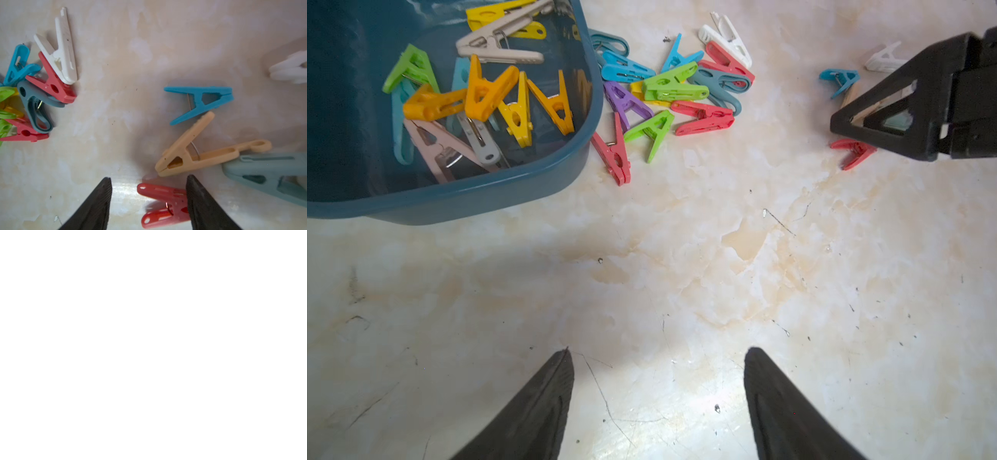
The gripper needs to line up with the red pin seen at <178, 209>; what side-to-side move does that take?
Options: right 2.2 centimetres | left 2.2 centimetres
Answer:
right 2.2 centimetres
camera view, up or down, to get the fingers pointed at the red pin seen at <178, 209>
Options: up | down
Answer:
down
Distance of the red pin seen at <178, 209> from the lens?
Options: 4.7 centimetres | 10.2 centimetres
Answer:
10.2 centimetres
